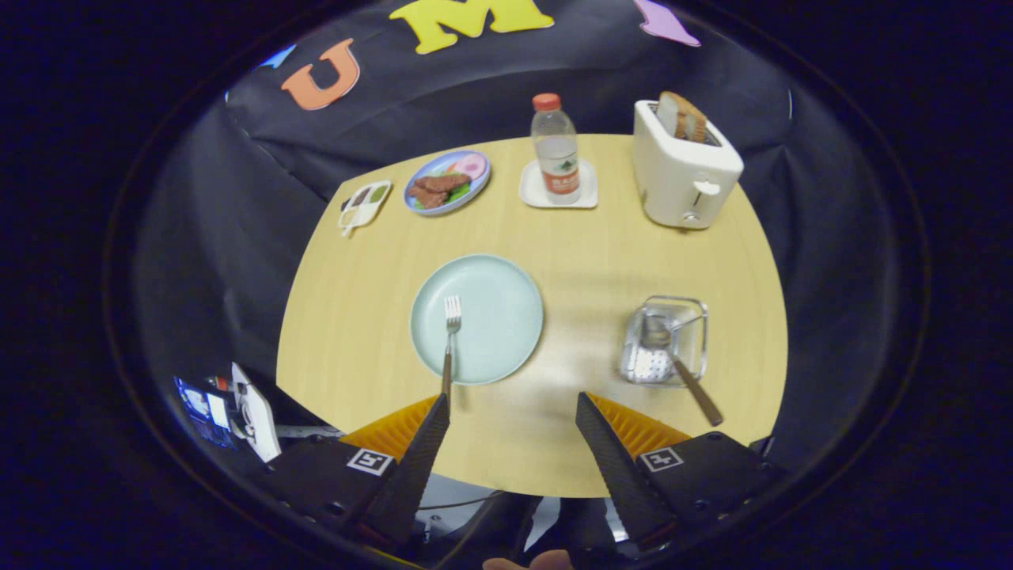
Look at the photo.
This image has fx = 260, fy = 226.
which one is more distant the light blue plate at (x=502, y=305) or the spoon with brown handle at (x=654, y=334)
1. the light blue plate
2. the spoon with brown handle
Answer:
1
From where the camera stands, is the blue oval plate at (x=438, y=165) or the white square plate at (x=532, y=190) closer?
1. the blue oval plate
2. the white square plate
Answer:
2
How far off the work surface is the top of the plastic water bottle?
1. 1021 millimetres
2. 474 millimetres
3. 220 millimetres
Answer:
3
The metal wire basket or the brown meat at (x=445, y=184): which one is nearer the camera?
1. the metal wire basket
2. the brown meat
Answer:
1
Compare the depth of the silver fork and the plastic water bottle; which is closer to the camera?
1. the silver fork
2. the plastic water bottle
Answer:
2
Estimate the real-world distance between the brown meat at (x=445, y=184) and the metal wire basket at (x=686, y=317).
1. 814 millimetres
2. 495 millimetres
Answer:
2
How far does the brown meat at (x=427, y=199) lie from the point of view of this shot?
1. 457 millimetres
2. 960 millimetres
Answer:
1
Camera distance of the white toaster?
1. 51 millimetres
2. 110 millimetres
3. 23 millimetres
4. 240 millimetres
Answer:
4
